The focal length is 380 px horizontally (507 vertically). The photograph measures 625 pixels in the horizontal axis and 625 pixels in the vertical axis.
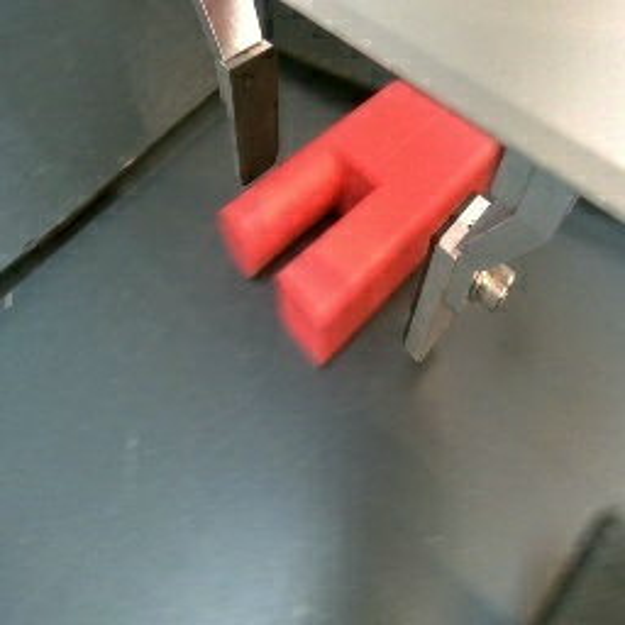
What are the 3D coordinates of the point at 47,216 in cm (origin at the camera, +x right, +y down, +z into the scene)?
(-11.5, -3.3, 16.9)

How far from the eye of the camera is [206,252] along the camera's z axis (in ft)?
0.559

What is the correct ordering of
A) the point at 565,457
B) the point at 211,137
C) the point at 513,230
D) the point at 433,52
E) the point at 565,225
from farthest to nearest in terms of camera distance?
1. the point at 211,137
2. the point at 565,225
3. the point at 565,457
4. the point at 513,230
5. the point at 433,52

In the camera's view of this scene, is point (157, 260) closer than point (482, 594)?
No

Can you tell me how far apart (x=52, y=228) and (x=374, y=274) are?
0.473ft

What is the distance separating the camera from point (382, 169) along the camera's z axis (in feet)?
0.498

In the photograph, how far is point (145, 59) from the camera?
19.4 cm

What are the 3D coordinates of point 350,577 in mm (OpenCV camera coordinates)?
(13, 57, 109)

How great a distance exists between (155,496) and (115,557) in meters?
0.016

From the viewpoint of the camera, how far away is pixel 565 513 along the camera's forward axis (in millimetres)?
114

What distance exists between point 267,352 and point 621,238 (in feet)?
0.507

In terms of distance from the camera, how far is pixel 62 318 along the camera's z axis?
0.157m

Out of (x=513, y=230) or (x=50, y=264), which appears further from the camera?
(x=50, y=264)

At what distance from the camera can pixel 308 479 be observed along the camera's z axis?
122 millimetres

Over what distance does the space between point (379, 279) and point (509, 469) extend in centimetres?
6.2

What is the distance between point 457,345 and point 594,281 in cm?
6.3

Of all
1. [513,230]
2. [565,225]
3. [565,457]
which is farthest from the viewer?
[565,225]

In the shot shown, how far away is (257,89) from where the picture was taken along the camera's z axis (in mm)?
159

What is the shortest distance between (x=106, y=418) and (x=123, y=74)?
0.130 m

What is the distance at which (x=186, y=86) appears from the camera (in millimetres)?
206

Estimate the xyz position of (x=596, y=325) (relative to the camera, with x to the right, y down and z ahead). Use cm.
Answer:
(11.0, 0.3, 14.3)

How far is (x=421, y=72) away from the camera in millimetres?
69

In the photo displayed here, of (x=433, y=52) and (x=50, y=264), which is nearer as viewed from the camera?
(x=433, y=52)
